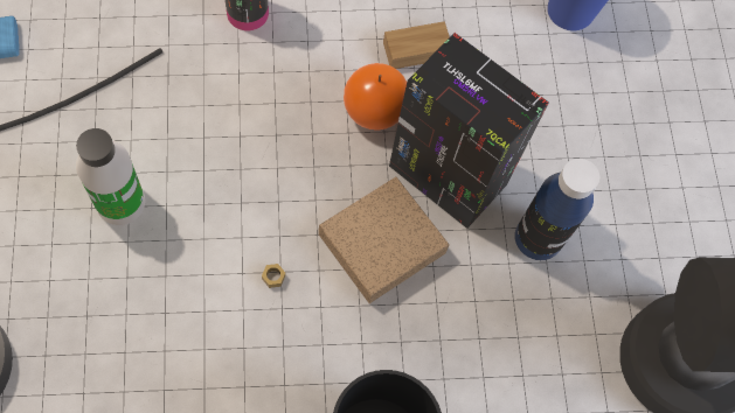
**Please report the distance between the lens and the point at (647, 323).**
about 83.4 cm

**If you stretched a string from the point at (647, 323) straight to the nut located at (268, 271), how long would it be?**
about 34.1 cm

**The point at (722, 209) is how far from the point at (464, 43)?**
about 32.7 cm

